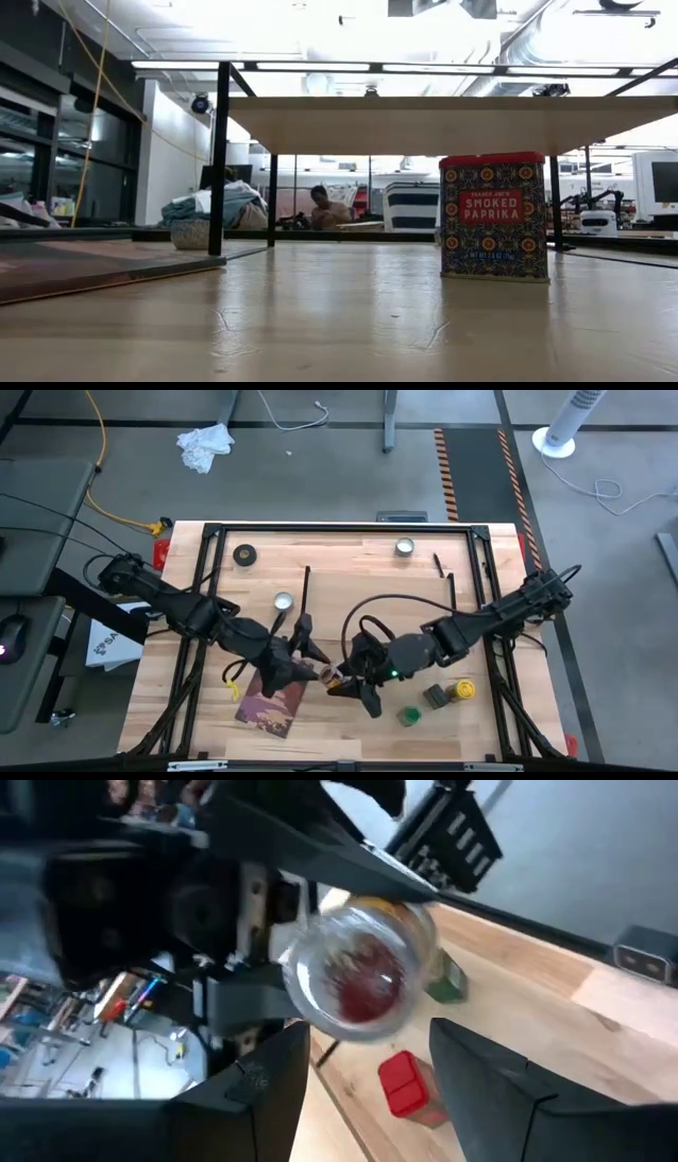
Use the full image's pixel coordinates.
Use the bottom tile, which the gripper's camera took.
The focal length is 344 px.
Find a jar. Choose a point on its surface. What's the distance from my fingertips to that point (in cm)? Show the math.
Where the fingertips would meet: pixel (373, 1034), depth ~ 11.0 cm
Jar: pixel (355, 971), depth ~ 10.1 cm
Forward = object depth - fingertip depth = 10.1 - 11.0 = -0.9 cm
Right of the fingertips ~ -0.6 cm
Down from the fingertips ~ -2.0 cm
Straight-line distance = sqrt(forward**2 + right**2 + down**2) = sqrt((-0.9)**2 + (-0.6)**2 + (-2.0)**2) = 2.3 cm
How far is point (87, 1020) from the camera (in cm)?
495.1
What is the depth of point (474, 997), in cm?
45.6
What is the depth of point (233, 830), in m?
0.117
